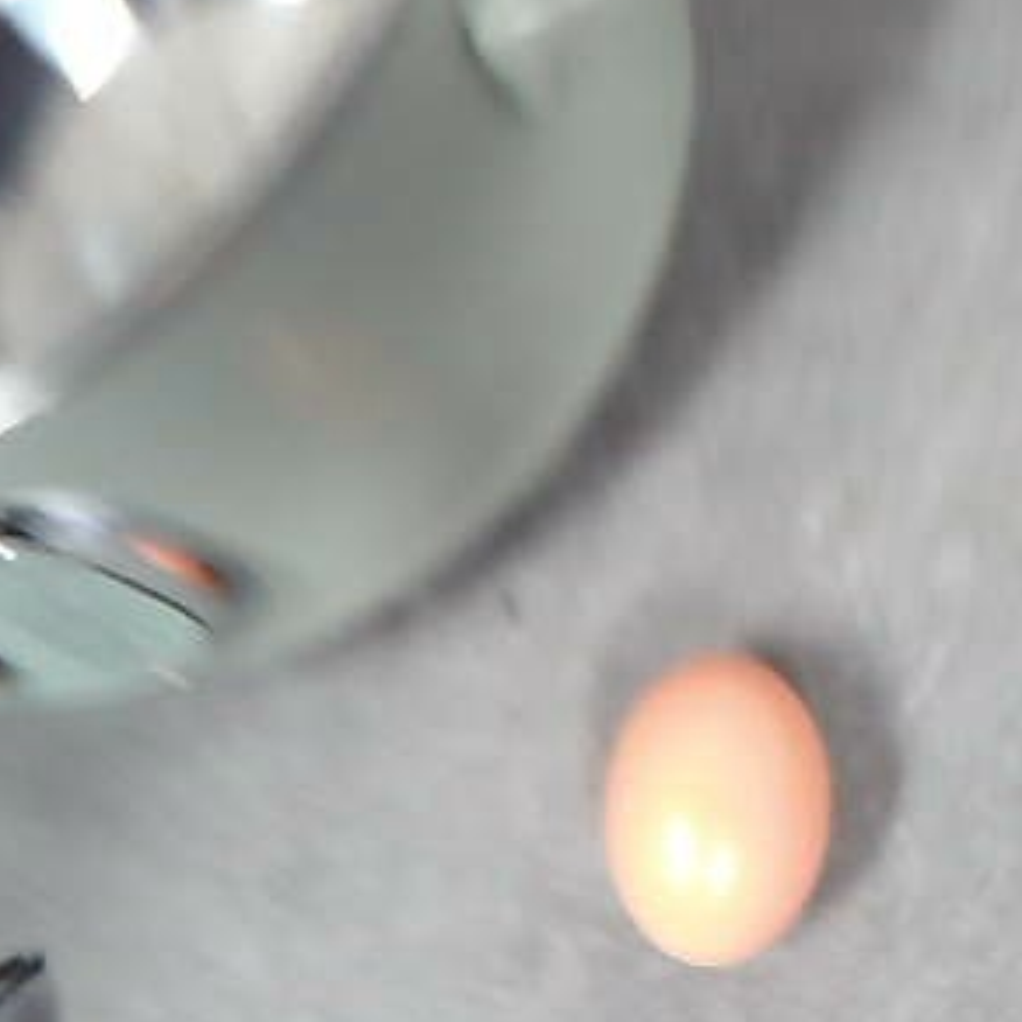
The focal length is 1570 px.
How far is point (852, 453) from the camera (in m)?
0.335
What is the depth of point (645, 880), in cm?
29.2
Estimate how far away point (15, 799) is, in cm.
37.5
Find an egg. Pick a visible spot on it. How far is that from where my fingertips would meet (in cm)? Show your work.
Where the fingertips would meet: at (632, 999), depth ≈ 13.4 cm
Egg: at (719, 778), depth ≈ 28.8 cm
Forward = object depth - fingertip depth = 28.8 - 13.4 = 15.4 cm
Right of the fingertips ≈ 1.6 cm
Down from the fingertips ≈ -1.1 cm
Distance = √(forward² + right² + down²) = √(15.4² + 1.6² + (-1.1)²) = 15.5 cm
